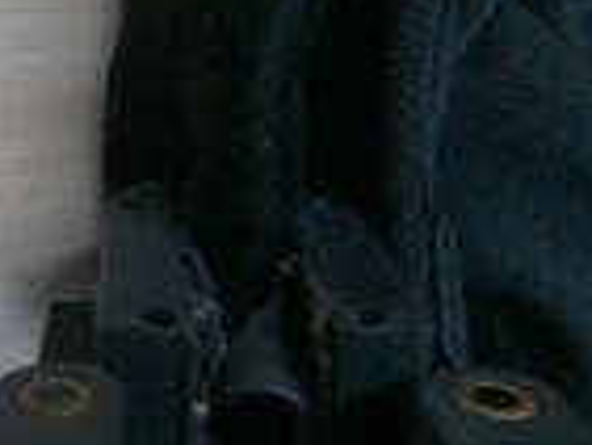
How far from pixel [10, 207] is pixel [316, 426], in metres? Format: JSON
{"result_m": 0.060}
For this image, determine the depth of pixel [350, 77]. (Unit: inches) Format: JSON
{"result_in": 4.4}
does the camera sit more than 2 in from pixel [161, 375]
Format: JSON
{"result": true}
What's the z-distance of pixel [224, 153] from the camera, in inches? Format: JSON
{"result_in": 3.8}
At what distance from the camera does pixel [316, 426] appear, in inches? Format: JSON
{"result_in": 3.2}
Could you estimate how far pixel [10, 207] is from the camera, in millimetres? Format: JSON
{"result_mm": 121}
